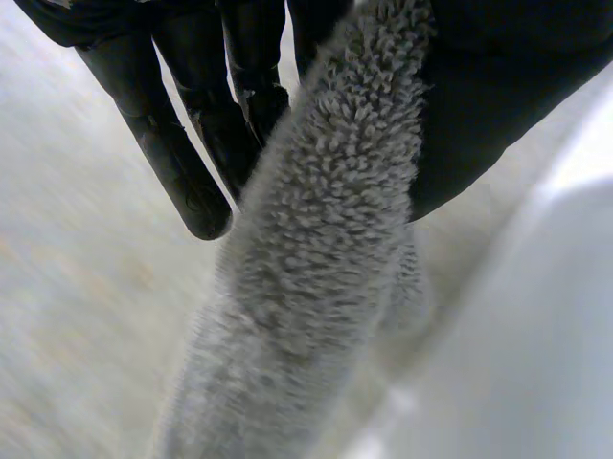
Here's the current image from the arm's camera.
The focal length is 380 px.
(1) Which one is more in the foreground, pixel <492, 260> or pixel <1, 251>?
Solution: pixel <1, 251>
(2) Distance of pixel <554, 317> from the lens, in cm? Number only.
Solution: 39.3
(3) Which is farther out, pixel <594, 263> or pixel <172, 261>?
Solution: pixel <172, 261>
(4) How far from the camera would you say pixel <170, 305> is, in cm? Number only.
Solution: 53.5
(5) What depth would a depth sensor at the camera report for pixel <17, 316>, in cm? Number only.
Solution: 50.5
